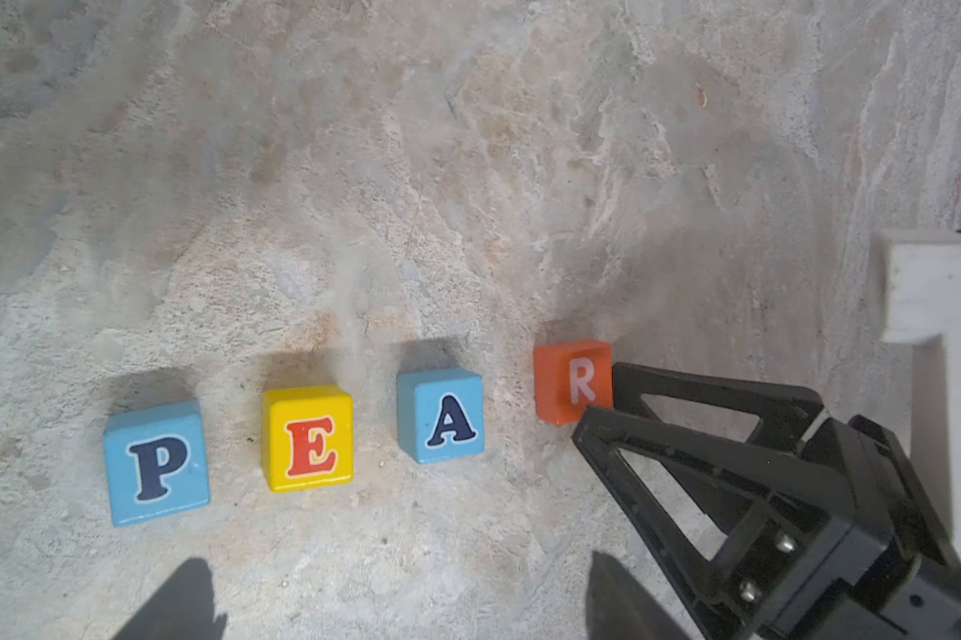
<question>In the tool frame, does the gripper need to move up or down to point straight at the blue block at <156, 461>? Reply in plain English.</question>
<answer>Go down.</answer>
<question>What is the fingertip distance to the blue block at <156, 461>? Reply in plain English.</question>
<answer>Roughly 0.107 m.</answer>
